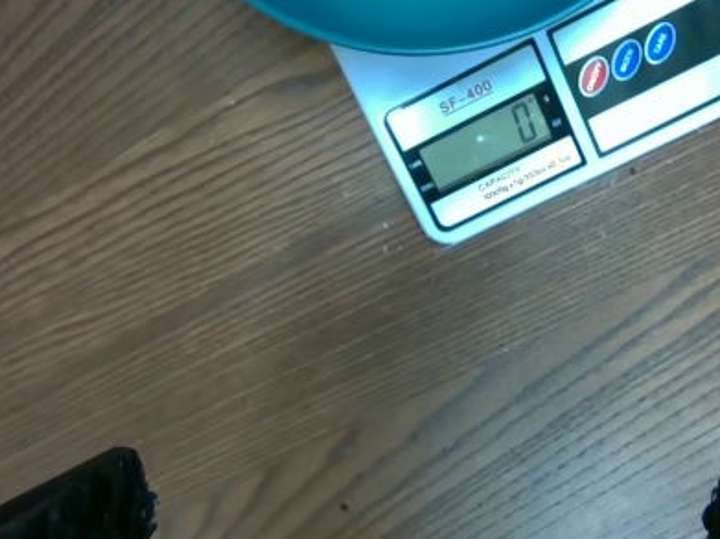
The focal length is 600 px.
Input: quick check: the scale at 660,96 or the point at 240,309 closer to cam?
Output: the scale at 660,96
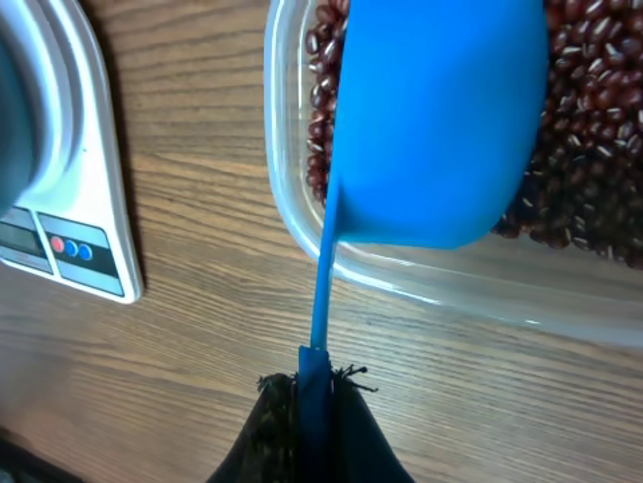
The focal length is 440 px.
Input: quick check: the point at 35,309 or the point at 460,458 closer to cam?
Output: the point at 460,458
